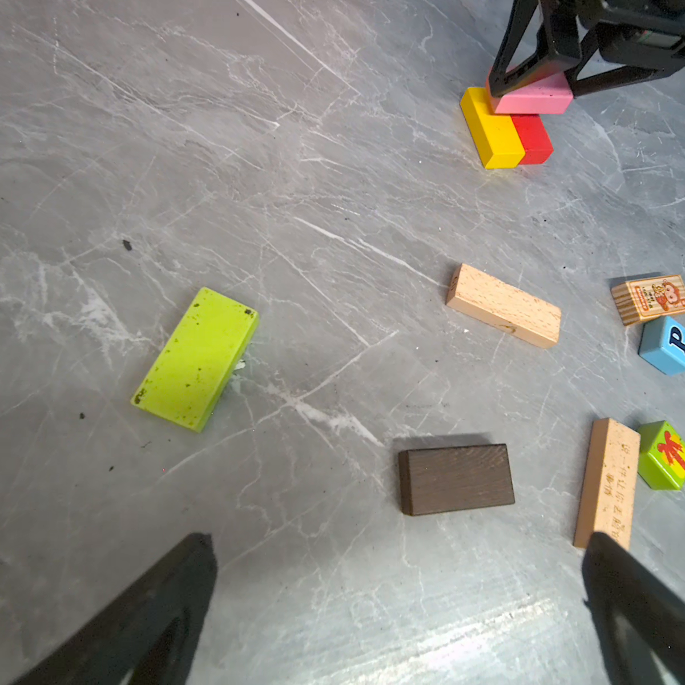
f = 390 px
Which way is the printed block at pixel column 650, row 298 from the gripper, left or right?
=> Right.
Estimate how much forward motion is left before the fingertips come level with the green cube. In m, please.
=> 0.120 m.
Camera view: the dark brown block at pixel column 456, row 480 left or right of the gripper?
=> Right.
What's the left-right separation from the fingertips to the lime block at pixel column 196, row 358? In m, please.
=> Left: 0.094 m.
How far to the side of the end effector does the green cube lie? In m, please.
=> Right: 0.169 m.
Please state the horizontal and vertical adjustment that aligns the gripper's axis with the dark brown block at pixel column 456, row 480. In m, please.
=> Right: 0.031 m / down: 0.066 m.
